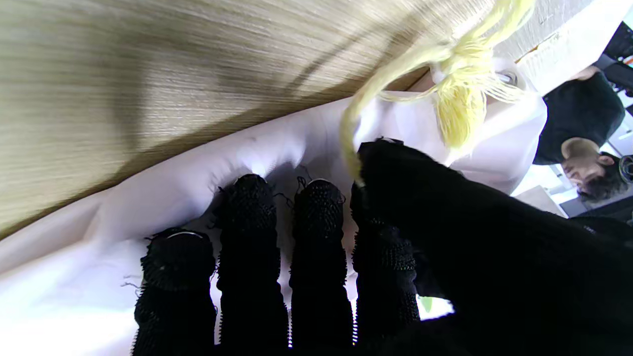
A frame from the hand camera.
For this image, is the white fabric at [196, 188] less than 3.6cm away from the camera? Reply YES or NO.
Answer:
NO.
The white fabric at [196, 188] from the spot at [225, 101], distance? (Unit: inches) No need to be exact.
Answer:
Just about 1in.
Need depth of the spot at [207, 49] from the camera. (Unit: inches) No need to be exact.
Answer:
Roughly 3in from the viewpoint.
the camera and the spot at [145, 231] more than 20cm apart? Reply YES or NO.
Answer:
NO.
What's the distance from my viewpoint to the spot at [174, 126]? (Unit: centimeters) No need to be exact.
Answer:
The depth is 8cm.
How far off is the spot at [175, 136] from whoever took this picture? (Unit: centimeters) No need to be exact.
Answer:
About 9cm from the camera.
